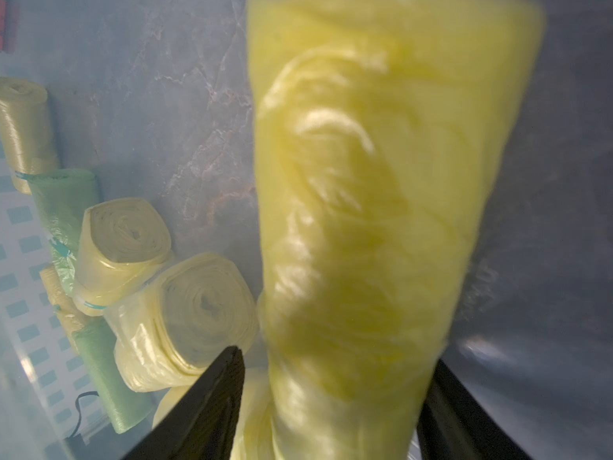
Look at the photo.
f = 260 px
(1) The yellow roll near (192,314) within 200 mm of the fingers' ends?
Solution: Yes
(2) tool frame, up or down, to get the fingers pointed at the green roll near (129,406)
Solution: Move the gripper down.
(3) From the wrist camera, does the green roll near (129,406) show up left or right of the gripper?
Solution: Left, that's it.
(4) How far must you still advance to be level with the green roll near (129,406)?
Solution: 15.1 cm or so.
